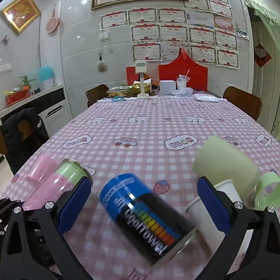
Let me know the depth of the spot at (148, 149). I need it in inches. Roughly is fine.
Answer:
12 in.
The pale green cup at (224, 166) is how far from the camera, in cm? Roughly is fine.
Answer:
16 cm.
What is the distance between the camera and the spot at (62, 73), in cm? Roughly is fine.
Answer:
119 cm.
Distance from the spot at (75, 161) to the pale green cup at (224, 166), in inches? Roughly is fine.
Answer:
9 in.
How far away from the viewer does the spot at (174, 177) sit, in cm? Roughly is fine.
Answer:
23 cm.
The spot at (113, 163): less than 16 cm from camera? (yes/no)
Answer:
No.
